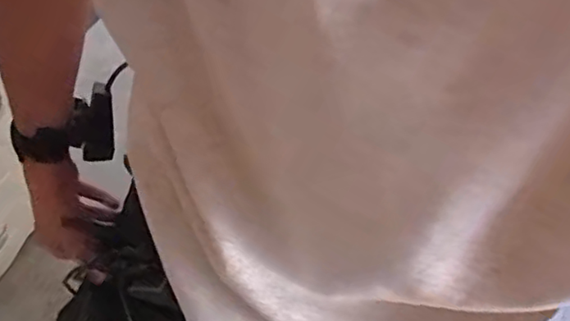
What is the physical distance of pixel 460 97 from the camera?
0.691 feet

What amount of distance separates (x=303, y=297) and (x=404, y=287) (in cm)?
11.7

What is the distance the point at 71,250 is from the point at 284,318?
303 millimetres

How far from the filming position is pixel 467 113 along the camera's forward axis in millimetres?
213

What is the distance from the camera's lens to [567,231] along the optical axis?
0.260 meters

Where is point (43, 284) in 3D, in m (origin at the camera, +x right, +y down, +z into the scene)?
(-0.590, 0.302, 1.411)

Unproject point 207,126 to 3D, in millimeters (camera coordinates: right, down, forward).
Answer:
(-49, -21, 372)

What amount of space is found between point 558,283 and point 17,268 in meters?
1.380

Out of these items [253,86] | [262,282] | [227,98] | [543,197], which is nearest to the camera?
[543,197]

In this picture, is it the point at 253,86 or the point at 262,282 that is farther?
the point at 262,282

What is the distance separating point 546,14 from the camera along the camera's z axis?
0.182 metres

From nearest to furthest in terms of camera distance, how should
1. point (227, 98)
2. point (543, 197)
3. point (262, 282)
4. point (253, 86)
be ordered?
point (543, 197)
point (253, 86)
point (227, 98)
point (262, 282)

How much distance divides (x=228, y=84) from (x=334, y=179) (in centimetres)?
7.4

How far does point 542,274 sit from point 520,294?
20 mm

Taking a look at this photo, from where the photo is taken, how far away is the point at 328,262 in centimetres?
37.0

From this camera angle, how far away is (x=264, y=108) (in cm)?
29.9

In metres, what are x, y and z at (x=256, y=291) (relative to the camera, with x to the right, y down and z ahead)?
(-0.020, 0.088, 0.405)

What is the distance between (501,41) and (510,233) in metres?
0.115

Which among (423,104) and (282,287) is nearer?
(423,104)

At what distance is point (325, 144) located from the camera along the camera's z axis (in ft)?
0.898

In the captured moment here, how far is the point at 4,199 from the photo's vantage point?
1.250 metres

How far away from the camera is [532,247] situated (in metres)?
0.276

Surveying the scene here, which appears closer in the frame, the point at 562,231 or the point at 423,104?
the point at 423,104
